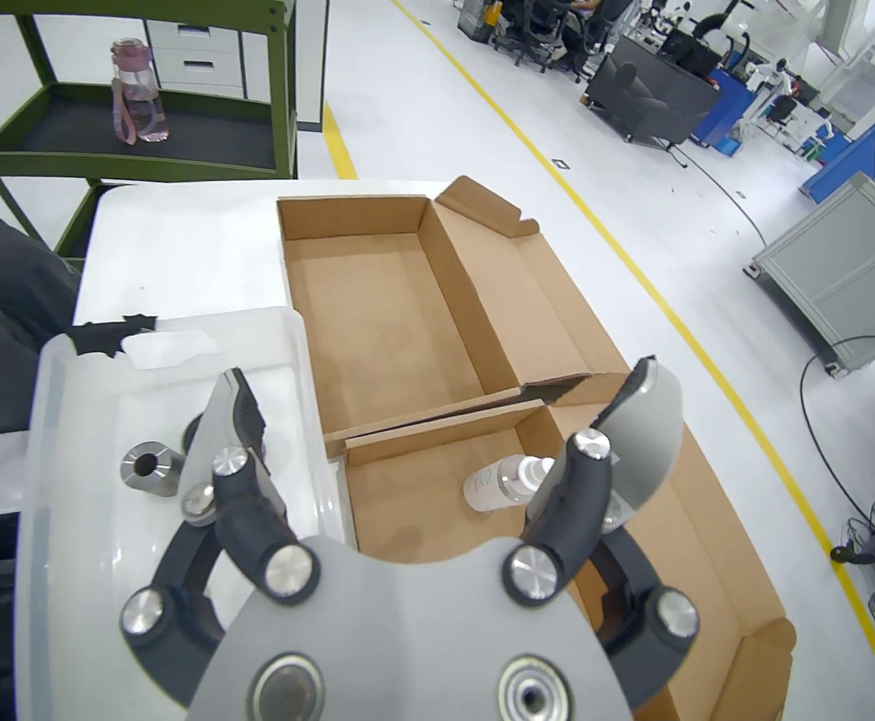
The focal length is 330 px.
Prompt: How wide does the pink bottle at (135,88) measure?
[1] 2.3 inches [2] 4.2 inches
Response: [2] 4.2 inches

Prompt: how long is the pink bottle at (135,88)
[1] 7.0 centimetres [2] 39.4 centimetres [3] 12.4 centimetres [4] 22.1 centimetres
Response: [4] 22.1 centimetres

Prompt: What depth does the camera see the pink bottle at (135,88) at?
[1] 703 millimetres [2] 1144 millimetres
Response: [1] 703 millimetres

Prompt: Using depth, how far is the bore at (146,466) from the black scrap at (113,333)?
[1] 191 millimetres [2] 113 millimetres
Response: [2] 113 millimetres

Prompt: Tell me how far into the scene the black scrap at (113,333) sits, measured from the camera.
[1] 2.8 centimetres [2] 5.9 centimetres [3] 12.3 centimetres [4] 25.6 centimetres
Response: [4] 25.6 centimetres

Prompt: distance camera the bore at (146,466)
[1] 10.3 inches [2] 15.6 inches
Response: [1] 10.3 inches

